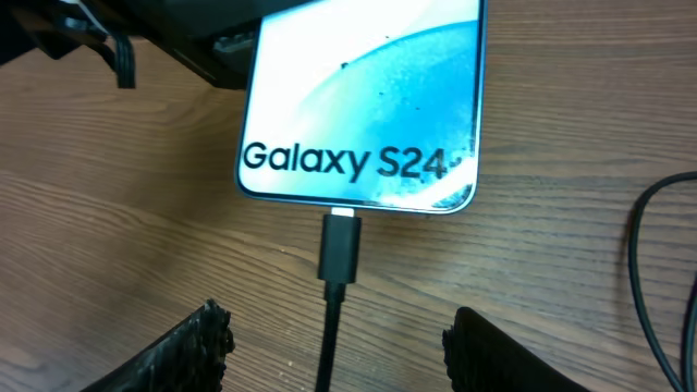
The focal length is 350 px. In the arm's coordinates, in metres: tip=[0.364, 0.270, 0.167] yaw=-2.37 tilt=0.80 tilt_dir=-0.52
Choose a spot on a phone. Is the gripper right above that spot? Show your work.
Phone: pixel (359, 141)
Spot straight below the gripper: (411, 319)
Error right in the image ≈ 0.006 m (as if seen from straight overhead; perspective puts the point's pixel left of the landing spot)
Error up in the image ≈ 0.051 m
Image right, in the arm's axes = (cos(yaw), sin(yaw)) = (cos(-2.37), sin(-2.37)) = (-0.717, -0.697)
Image up, in the arm's axes = (-sin(yaw), cos(yaw)) = (0.697, -0.717)
Move = error right × image right + error up × image up = 0.006 × (-0.717, -0.697) + 0.051 × (0.697, -0.717) = (0.031, -0.041) m
New position = tip + move = (0.364, 0.270) + (0.031, -0.041) = (0.395, 0.229) m
Length of the move = √(0.031² + (-0.041)²) = 0.051 m
Lined up (within 0.02 m)? 0.051 ≥ 0.02, so no
